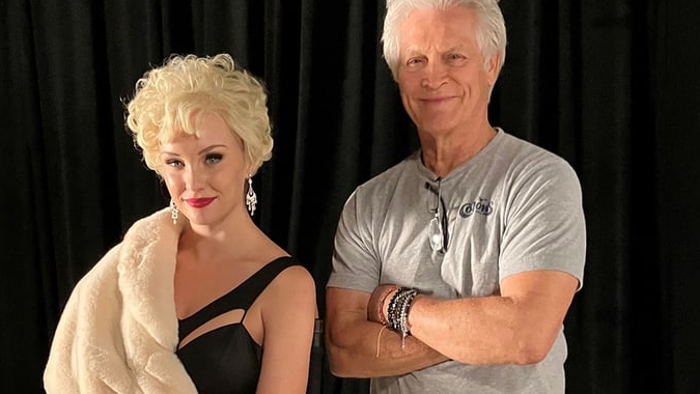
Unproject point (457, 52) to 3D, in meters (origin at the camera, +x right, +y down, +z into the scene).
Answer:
(0.22, -0.29, 1.60)

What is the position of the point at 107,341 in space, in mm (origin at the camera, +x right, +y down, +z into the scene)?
(-465, 278, 1538)

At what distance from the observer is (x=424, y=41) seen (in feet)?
5.27

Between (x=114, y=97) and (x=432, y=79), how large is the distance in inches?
59.1

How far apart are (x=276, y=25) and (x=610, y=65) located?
105 cm

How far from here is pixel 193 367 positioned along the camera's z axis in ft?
5.05

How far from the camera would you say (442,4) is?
1610mm

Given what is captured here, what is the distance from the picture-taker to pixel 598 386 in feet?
8.09

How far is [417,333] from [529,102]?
1.15m

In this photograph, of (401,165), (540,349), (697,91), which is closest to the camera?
(540,349)

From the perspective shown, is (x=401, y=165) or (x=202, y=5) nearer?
(x=401, y=165)

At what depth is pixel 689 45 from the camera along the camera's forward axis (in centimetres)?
236

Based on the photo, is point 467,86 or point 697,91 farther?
point 697,91

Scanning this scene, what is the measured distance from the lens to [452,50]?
1.60m

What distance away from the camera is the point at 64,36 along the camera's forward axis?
2755 mm

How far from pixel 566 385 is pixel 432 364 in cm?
109

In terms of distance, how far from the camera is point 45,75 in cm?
279

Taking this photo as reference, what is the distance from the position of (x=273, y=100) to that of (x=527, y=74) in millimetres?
812

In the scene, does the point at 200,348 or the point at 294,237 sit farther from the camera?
the point at 294,237

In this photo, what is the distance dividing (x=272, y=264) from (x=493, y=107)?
118cm

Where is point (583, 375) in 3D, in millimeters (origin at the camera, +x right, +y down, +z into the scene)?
(728, 558, 2475)

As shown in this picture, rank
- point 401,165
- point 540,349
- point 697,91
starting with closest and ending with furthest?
point 540,349 < point 401,165 < point 697,91

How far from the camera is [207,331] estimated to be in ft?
5.08
